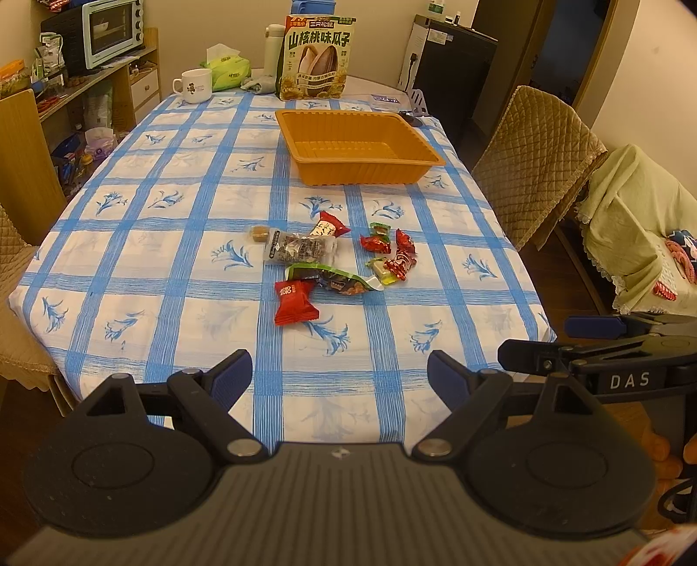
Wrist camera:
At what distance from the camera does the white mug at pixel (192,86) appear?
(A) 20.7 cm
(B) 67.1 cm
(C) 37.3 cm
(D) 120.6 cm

(B)

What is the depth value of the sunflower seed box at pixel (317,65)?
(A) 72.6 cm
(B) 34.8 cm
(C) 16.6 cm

(A)

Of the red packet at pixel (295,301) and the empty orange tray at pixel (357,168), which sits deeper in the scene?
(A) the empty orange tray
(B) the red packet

(A)

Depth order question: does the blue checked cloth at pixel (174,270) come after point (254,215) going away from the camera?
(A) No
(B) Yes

(A)

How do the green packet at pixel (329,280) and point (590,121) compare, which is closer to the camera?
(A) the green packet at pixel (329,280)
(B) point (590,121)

(A)

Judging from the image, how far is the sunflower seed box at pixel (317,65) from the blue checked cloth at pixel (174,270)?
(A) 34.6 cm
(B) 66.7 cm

(B)

